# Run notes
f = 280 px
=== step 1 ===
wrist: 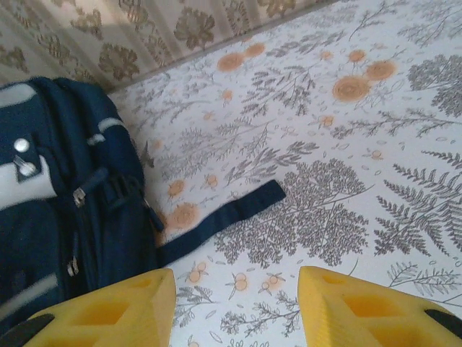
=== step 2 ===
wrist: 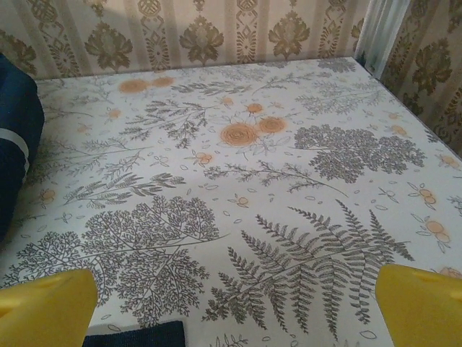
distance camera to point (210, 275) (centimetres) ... 20
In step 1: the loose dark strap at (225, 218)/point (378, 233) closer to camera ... point (378, 233)
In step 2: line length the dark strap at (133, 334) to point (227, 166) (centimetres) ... 16
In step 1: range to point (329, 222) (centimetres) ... 26
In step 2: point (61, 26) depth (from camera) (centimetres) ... 40
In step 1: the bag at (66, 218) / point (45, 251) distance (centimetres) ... 3
